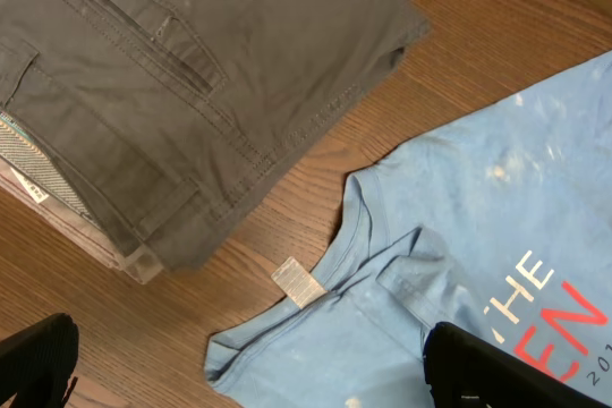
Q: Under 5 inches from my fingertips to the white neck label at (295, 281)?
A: no
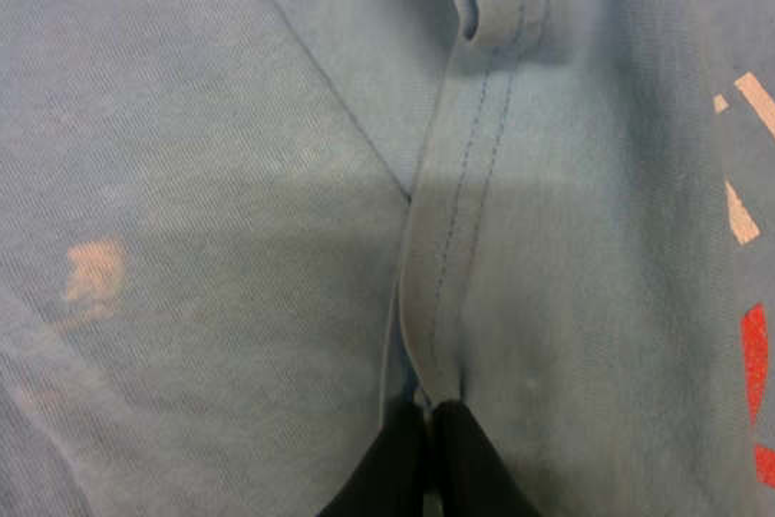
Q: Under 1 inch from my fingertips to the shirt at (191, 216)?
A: no
